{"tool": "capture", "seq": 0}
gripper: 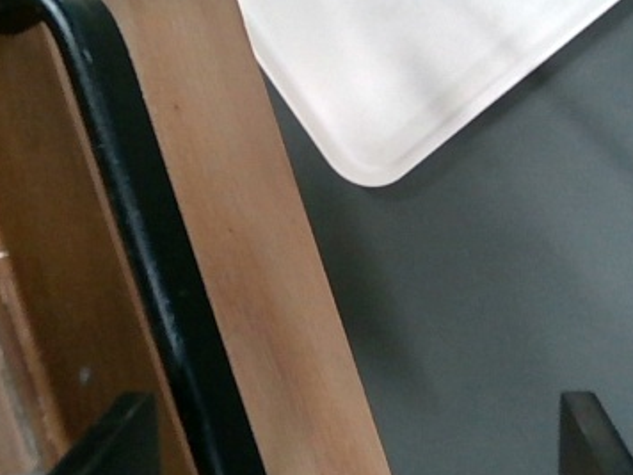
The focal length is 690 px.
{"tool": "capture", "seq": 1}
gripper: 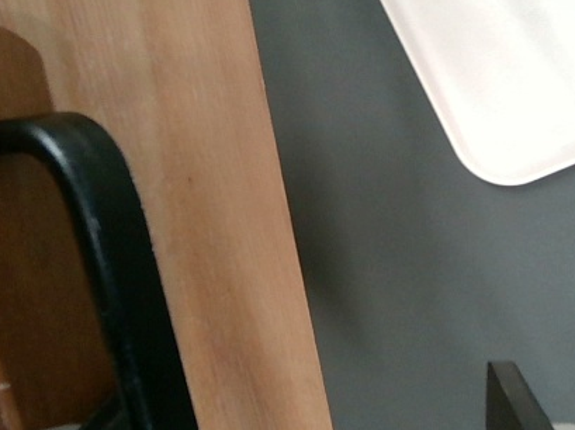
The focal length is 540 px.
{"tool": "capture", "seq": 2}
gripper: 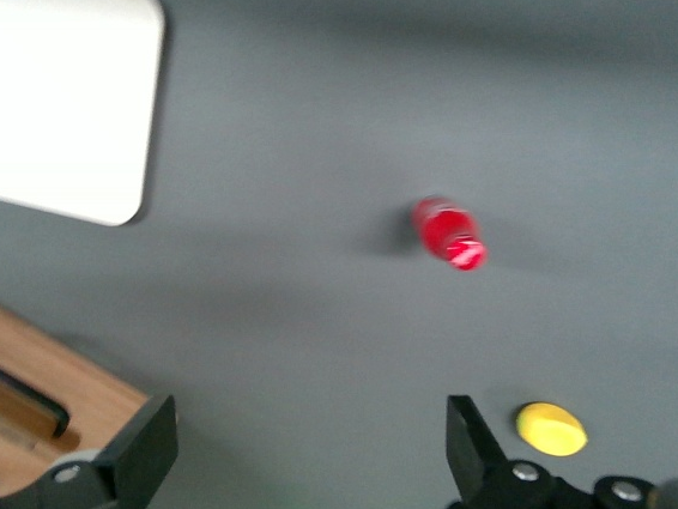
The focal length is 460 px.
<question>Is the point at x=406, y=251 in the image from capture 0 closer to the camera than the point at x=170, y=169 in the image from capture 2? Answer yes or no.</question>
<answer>yes</answer>
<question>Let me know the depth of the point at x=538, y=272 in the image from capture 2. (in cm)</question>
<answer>56.9</answer>
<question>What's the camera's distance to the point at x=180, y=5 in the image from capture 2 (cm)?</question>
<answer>50.8</answer>
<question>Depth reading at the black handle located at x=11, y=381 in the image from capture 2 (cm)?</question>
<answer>51.5</answer>
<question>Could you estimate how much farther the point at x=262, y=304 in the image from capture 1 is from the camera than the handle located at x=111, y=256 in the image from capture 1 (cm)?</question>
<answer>8.9</answer>
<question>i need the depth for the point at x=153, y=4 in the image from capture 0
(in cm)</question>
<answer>21.3</answer>
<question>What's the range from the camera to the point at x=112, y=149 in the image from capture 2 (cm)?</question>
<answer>54.9</answer>
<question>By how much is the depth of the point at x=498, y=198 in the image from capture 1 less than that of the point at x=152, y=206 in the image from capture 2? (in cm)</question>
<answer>23.2</answer>
